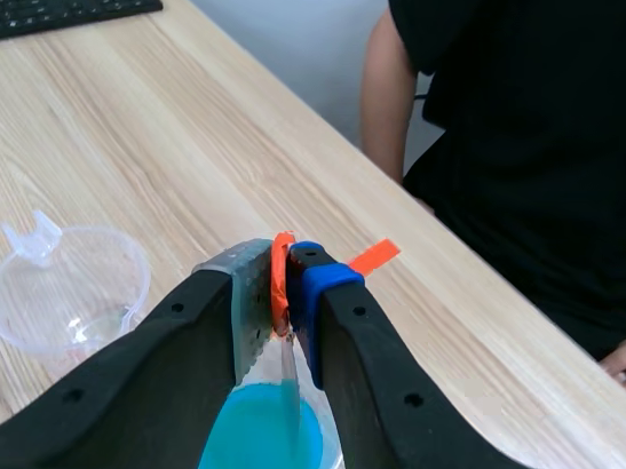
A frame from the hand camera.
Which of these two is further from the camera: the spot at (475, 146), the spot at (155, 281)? the spot at (475, 146)
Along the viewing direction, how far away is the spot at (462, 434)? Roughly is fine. 59 mm
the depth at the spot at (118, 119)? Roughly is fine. 503 mm
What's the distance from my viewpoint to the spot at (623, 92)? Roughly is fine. 463 mm
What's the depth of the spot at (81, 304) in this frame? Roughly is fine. 364 mm
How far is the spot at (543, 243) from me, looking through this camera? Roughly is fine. 568 mm
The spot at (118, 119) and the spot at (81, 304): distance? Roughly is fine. 233 mm
